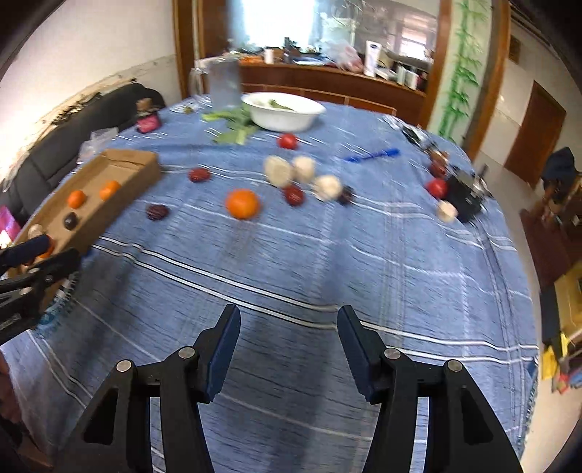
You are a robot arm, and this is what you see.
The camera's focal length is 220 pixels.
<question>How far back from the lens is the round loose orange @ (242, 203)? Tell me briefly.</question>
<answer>About 21.2 centimetres.</answer>
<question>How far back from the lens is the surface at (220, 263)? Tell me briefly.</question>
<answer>About 19.4 centimetres.</answer>
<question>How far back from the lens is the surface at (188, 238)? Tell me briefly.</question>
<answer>About 21.1 centimetres.</answer>
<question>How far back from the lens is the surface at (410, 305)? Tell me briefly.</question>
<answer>About 17.0 centimetres.</answer>
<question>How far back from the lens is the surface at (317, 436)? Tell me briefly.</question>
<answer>About 10.9 centimetres.</answer>
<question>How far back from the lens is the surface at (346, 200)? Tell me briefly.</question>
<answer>About 23.9 centimetres.</answer>
